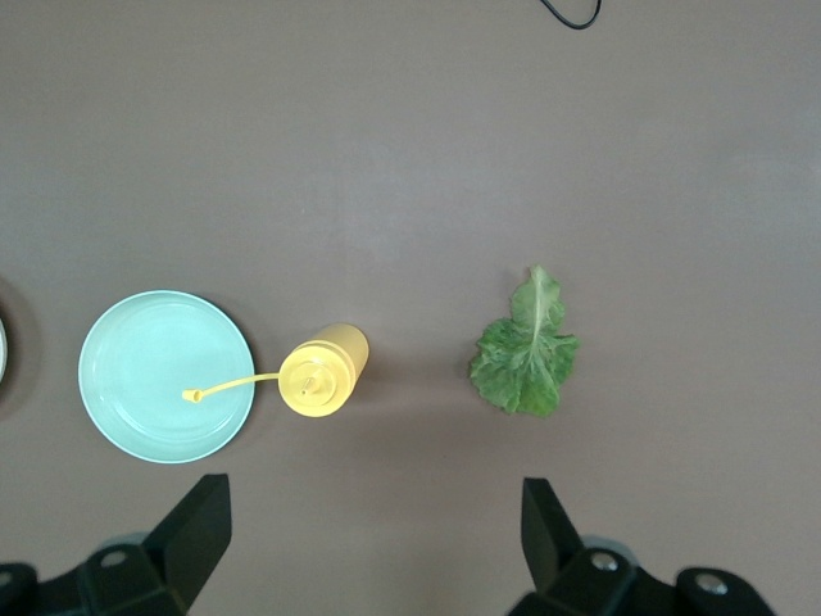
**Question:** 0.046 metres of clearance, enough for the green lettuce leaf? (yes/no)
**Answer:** No

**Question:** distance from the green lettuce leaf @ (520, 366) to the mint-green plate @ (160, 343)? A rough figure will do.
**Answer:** 0.41 metres

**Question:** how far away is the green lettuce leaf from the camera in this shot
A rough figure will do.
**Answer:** 0.56 metres

